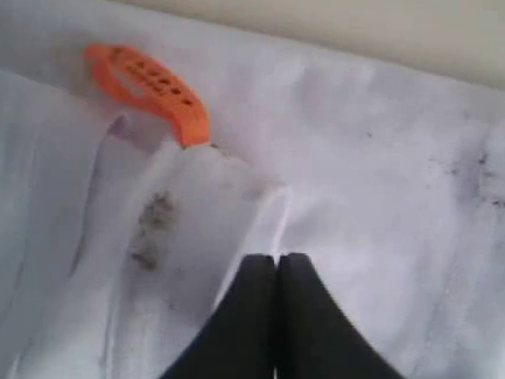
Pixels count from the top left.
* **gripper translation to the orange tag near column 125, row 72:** 0.045m left; 0.031m up; 0.070m forward
